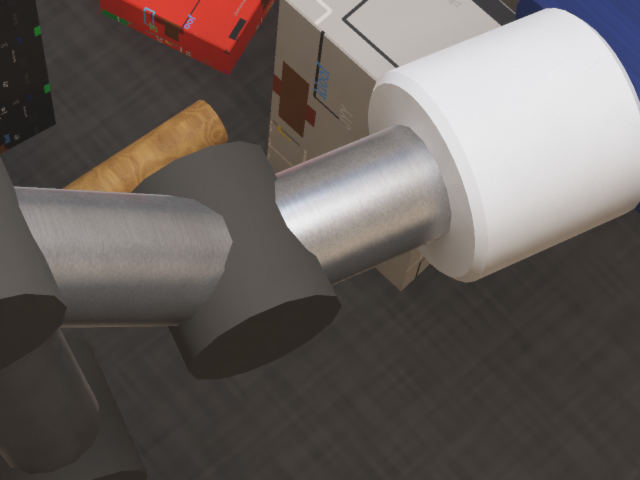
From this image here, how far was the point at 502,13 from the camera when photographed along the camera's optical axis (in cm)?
73.2

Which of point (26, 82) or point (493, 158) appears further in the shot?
point (26, 82)

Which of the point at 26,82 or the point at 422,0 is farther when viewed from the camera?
the point at 26,82

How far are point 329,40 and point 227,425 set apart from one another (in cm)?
20.4

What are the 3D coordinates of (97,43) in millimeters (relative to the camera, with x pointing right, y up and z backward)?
(-114, 101, -902)

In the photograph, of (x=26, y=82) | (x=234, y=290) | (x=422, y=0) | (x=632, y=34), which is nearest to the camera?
(x=234, y=290)

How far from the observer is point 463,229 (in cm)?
55.9

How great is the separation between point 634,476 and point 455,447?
0.281 ft

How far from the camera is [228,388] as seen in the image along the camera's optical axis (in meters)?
0.834

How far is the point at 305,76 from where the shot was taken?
76.6cm

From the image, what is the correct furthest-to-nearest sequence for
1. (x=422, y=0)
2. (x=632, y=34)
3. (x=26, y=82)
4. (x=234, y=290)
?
1. (x=26, y=82)
2. (x=422, y=0)
3. (x=632, y=34)
4. (x=234, y=290)

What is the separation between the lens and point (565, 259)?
871mm

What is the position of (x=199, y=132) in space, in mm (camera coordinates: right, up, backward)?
(-59, 53, -859)

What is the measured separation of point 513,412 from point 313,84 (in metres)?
0.192

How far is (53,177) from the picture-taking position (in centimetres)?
87.1

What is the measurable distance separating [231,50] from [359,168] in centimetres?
33.8

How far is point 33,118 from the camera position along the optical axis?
863 mm

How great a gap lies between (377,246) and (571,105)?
0.076m

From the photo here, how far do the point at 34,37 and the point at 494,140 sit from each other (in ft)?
1.045

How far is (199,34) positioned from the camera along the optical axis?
0.879m

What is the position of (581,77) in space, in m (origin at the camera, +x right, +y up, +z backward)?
(0.083, 0.052, -0.558)

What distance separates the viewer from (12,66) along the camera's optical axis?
2.652 feet

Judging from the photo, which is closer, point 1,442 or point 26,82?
point 1,442
